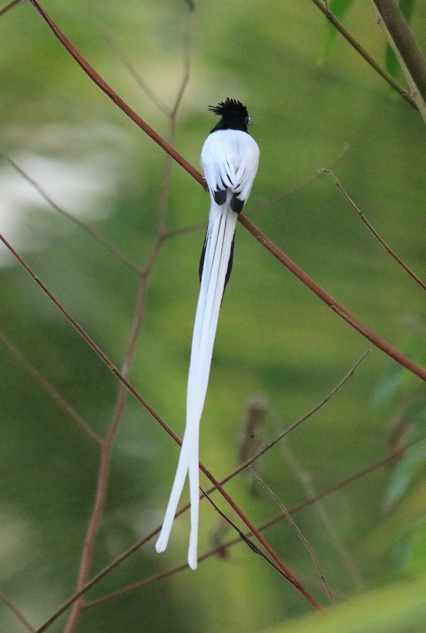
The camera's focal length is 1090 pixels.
Q: Need depth of the surface at (x=207, y=267) from the camera. (Unit: cm) Round it. Answer in JSON.
A: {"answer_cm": 96}
Q: Tell me how far it is between the bird located at (x=212, y=274) and the surface at (x=229, y=180). (Unit: cm) Round it. Answer in JSON.
A: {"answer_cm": 12}
Q: What depth does the camera see the bird located at (x=212, y=274) at? (Unit: cm) Round it. Answer in JSON.
A: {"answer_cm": 96}
Q: Is the surface at (x=200, y=373) less than 190cm from the camera? Answer in JSON.
A: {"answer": true}
Q: Range to the surface at (x=229, y=180)? (Unit: cm) Round it. Answer in JSON.
A: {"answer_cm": 102}
Q: I'm wondering how far the surface at (x=200, y=373) is from the surface at (x=207, y=267). (Unit: cm) Round it. Answer in JSON.
A: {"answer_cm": 11}
Q: Tell me if the surface at (x=227, y=235) is nearer to the camera than 200cm. Answer in JSON.
A: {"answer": true}
